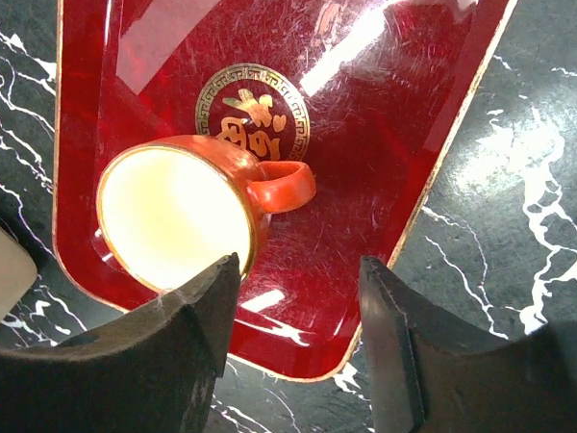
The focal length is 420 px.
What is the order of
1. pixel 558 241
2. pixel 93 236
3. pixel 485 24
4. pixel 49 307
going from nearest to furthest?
1. pixel 485 24
2. pixel 558 241
3. pixel 93 236
4. pixel 49 307

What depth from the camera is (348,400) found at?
24.6 cm

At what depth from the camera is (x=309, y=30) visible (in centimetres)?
16.9

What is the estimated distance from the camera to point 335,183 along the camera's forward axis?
192 millimetres

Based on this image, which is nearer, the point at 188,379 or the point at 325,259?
the point at 188,379

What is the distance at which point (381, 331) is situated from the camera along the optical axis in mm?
96

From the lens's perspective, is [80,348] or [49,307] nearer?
[80,348]

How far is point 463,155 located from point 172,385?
0.478ft

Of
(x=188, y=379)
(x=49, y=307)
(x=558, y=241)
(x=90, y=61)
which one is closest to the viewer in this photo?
(x=188, y=379)

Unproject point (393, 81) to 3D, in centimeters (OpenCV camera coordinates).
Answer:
(4.3, -5.5, 16.7)

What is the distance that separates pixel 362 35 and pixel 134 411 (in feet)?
0.497

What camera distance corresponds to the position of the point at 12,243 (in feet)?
0.820

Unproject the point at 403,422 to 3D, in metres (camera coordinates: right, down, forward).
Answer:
(0.021, 0.037, 0.073)

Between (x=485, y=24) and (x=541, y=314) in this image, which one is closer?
(x=485, y=24)

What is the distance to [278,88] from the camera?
0.596 feet

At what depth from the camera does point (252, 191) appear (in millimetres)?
148

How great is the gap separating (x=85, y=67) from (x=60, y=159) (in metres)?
0.046

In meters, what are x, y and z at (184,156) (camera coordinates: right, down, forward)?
(-0.036, -0.021, 0.148)

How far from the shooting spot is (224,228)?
15.6cm

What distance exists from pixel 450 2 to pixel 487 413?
0.151 metres

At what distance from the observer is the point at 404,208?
0.582ft

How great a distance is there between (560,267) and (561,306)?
0.069ft

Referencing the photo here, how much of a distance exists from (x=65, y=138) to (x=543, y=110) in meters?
0.213
